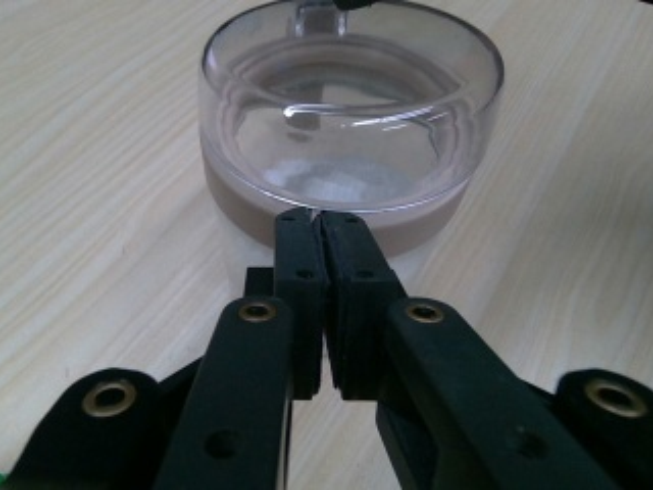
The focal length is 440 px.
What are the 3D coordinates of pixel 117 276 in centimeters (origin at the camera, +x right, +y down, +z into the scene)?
(-9.6, 1.5, 19.5)

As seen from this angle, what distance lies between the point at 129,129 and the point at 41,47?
11.2 cm

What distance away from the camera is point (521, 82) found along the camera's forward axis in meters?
0.29

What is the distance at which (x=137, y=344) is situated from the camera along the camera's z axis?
7.04 inches

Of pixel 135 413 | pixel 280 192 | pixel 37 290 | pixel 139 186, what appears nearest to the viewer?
pixel 135 413

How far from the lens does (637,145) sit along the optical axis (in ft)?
0.88

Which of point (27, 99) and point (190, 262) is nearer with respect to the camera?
point (190, 262)

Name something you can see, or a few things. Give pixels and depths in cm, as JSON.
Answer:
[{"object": "container", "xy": [354, 113], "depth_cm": 10.2}]

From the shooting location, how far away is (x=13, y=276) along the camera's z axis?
19.0 cm

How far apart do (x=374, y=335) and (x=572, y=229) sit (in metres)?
0.19

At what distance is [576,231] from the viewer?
231 millimetres

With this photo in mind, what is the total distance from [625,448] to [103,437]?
0.194 feet

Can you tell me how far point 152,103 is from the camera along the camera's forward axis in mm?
260

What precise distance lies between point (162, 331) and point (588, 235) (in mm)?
208

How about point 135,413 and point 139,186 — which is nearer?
point 135,413

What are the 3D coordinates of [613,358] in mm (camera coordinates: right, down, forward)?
(119, 47, 195)

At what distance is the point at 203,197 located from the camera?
0.22 metres

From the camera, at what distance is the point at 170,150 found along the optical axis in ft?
0.79
